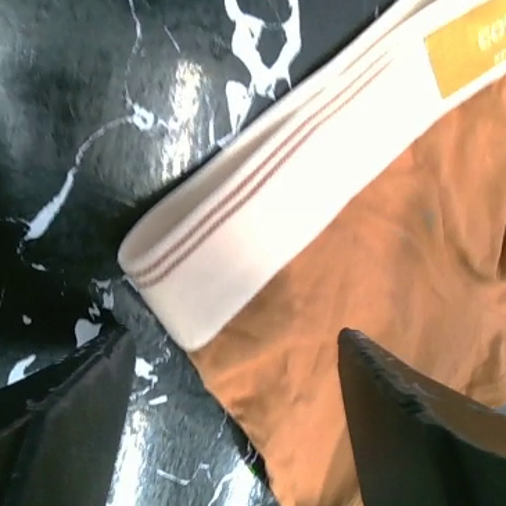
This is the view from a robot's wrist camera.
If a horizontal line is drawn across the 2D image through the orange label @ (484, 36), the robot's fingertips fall below it.
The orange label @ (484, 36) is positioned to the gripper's right.
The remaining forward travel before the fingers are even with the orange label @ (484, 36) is 3.2 inches.
